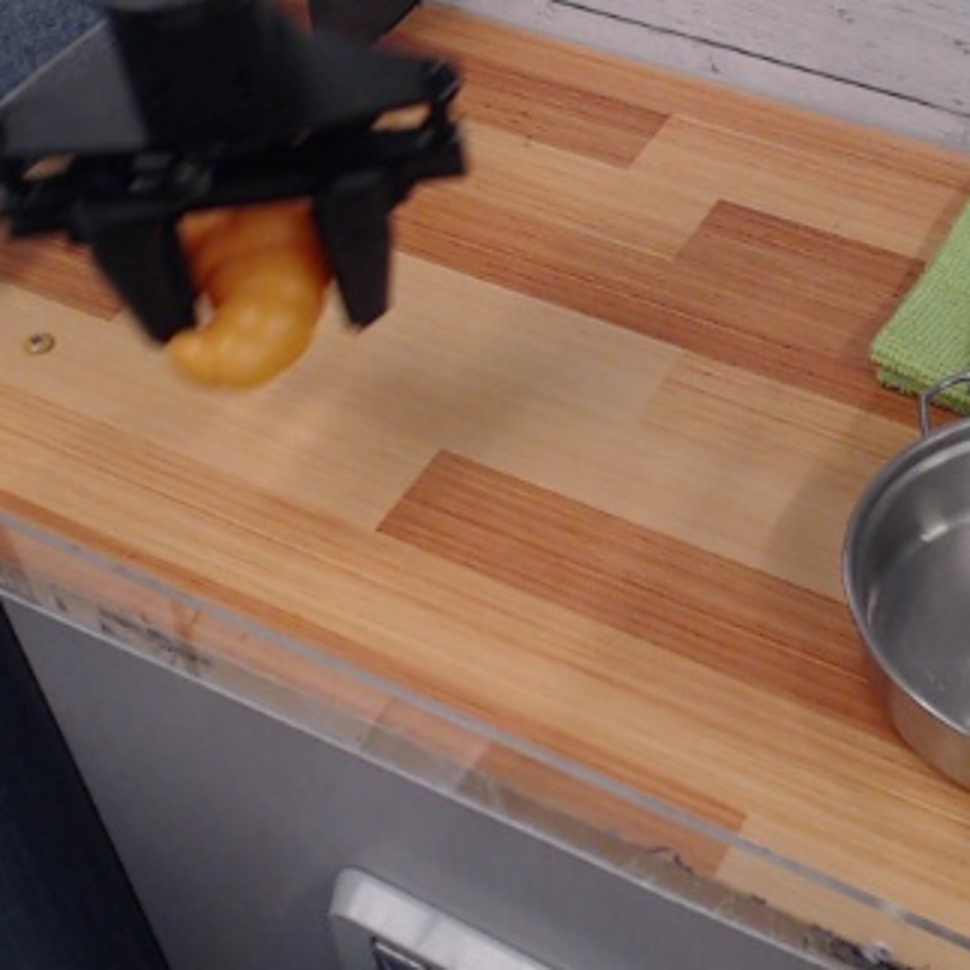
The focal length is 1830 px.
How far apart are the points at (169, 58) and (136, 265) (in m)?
0.057
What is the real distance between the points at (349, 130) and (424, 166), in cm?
1.9
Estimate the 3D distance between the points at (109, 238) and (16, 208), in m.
0.022
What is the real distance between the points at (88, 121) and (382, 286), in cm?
7.5
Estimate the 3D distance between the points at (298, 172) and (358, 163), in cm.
1.5
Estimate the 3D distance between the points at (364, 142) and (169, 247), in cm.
6.0
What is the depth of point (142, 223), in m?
0.392
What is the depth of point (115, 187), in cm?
39.3
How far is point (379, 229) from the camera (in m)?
0.407
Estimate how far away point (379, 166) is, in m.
0.397
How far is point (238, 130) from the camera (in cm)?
38.1
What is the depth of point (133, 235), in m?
0.395
